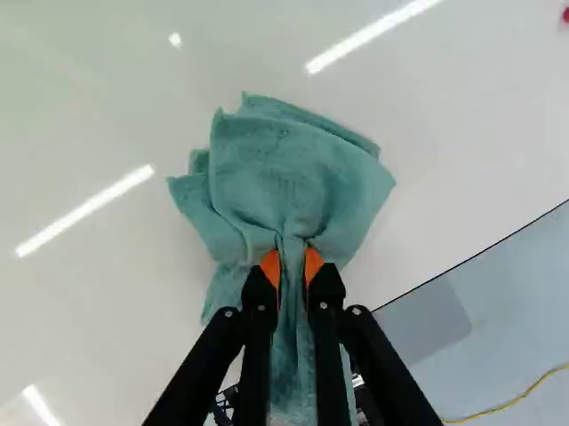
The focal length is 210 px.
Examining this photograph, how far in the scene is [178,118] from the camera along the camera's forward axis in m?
0.196

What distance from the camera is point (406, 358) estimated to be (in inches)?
41.37

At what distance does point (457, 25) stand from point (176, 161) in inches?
11.20

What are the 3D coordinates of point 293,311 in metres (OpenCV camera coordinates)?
(0.002, 0.062, 0.146)

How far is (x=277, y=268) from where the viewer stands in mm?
149

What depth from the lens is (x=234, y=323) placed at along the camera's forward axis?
0.121 m

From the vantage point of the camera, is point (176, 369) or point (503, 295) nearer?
point (176, 369)

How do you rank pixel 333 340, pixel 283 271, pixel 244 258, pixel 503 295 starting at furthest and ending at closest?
pixel 503 295
pixel 244 258
pixel 283 271
pixel 333 340

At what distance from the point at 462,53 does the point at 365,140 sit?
0.117 meters

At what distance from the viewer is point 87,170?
0.203 m

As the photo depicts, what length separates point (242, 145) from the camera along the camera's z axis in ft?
0.583

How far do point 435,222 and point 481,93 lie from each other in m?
0.124

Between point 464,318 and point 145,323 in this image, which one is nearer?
point 145,323

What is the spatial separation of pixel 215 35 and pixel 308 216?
0.597 ft

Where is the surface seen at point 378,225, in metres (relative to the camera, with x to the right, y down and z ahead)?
(0.084, 0.005, 0.206)

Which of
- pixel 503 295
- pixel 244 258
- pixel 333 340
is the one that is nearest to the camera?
pixel 333 340

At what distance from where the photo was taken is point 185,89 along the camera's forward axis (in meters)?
0.192

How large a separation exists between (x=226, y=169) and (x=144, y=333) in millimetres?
198

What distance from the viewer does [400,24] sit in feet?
0.599

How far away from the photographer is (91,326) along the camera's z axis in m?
0.224

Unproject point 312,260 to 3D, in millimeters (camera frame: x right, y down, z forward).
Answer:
(15, 29, 154)

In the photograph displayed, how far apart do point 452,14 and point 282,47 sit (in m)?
0.155

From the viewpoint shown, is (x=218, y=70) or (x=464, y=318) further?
(x=464, y=318)
